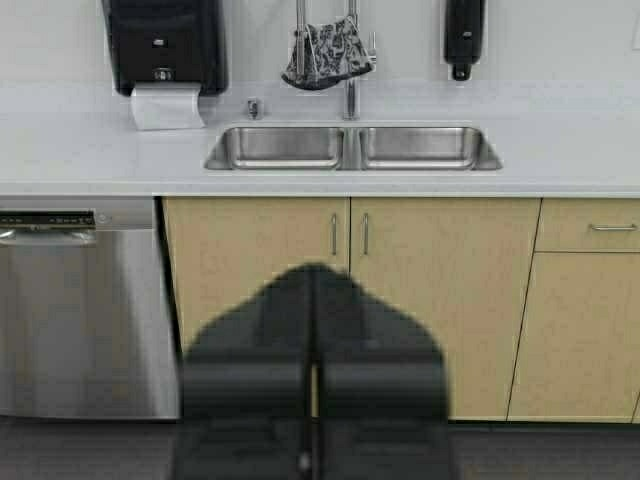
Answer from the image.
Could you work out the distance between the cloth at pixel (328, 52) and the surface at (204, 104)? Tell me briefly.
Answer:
Best guess: 0.43 m.
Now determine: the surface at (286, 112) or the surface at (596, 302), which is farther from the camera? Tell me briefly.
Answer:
Probably the surface at (286, 112).
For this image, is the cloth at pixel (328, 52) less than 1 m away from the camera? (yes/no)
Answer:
no
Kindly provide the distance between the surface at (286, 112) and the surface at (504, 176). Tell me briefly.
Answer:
~0.74 m
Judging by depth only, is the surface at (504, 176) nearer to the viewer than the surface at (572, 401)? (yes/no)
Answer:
yes
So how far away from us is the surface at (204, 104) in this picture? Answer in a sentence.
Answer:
That's 1.94 m.
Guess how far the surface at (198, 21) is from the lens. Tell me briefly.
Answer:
1.69 m.
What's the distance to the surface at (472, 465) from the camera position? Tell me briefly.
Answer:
Close to 1.74 m.
